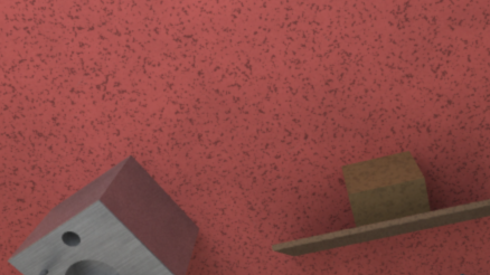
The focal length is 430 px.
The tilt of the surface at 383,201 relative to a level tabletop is 0 deg.
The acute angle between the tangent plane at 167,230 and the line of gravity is 0 deg.
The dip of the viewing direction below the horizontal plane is 64 deg.
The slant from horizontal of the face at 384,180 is 89 deg.
